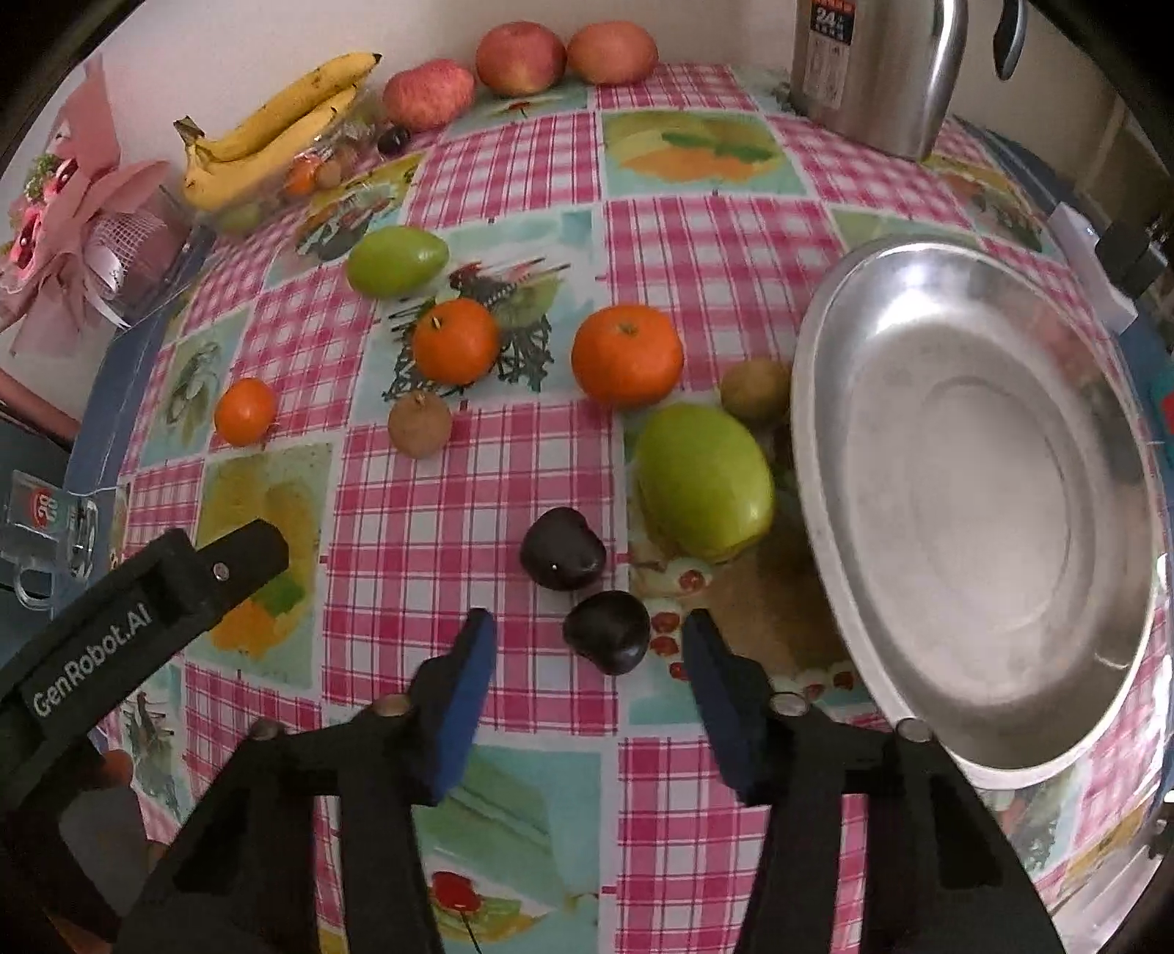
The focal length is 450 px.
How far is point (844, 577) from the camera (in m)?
0.108
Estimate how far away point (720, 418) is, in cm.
12.8
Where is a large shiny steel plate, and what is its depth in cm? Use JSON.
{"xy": [915, 339], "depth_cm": 15.2}
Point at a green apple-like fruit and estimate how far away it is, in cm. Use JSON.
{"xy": [703, 472], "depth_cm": 12.2}
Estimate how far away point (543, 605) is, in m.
0.152
